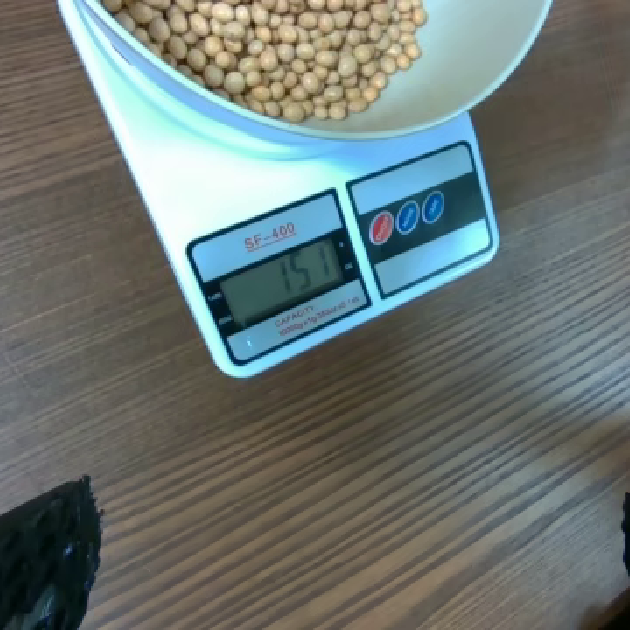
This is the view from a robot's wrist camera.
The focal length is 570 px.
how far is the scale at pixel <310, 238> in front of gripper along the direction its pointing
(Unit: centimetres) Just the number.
16.2
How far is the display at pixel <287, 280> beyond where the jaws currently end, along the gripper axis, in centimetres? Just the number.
15.4
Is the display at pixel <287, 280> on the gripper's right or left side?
left
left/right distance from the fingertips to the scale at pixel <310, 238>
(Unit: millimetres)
left by 28
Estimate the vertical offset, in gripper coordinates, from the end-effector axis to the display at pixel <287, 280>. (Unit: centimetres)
down by 2.1
